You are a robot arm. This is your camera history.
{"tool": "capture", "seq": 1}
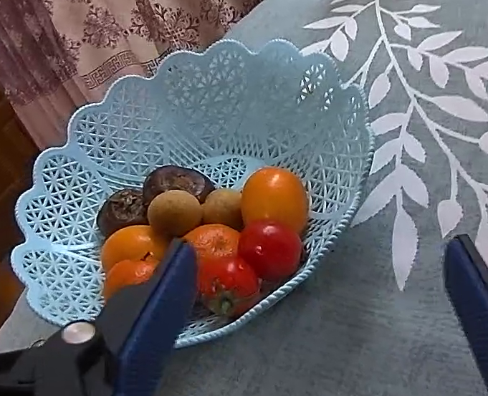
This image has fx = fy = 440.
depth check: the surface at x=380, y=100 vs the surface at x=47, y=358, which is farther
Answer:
That would be the surface at x=380, y=100.
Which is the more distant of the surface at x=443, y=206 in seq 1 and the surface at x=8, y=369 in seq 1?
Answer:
That would be the surface at x=443, y=206 in seq 1.
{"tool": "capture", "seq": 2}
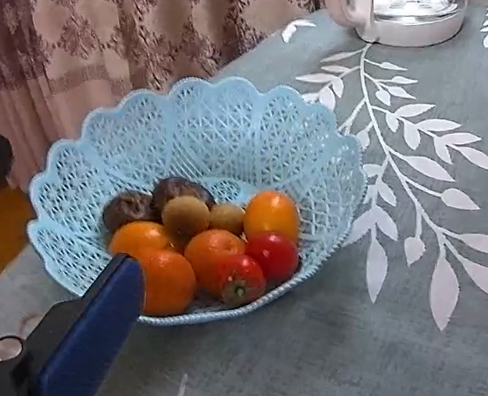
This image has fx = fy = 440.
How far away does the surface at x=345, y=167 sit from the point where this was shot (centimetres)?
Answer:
It's 27.8cm away.
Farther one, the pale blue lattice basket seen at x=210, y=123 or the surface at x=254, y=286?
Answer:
I think the pale blue lattice basket seen at x=210, y=123.
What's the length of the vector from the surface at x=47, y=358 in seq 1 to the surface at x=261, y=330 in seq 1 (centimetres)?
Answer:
Somewhere around 14.8cm.
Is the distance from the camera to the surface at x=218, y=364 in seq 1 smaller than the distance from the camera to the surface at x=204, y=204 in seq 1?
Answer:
yes
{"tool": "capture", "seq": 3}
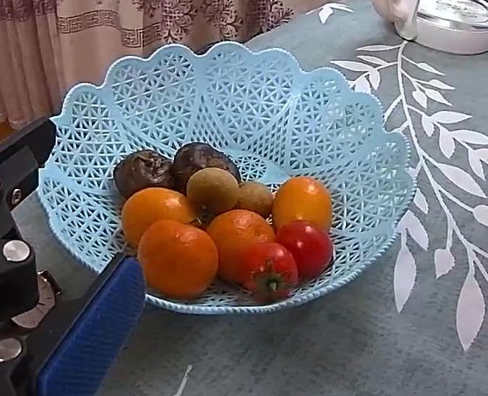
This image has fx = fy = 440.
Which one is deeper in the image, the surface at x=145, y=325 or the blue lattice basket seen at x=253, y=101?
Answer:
The blue lattice basket seen at x=253, y=101, it's more distant.
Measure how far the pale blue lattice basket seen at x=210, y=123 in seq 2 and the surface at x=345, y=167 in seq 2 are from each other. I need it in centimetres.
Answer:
It's about 13.0cm.
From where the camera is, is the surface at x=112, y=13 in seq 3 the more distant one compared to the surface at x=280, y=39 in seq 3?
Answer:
yes
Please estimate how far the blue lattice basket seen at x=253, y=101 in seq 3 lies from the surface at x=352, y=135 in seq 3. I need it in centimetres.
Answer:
roughly 8.3cm
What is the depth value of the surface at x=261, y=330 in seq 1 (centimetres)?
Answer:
That's 21.2cm.
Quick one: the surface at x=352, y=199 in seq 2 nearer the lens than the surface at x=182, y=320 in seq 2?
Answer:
no
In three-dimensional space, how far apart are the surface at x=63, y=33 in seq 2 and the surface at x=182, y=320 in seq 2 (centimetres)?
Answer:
Approximately 122.3cm.
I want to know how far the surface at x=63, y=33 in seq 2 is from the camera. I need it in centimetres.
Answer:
Maybe 117.5cm.
